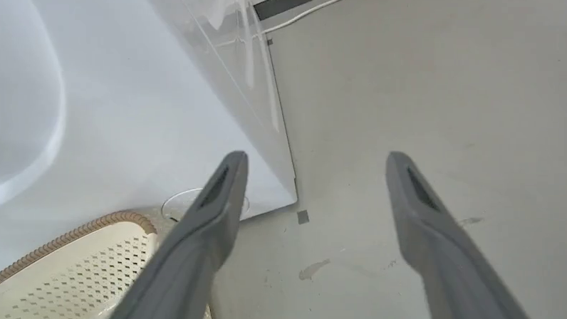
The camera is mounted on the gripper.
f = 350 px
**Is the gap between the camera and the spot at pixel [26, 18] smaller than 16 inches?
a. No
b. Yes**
b

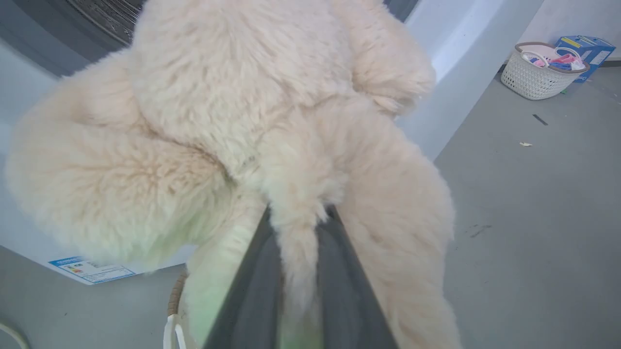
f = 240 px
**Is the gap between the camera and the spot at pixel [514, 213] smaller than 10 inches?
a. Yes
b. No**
b

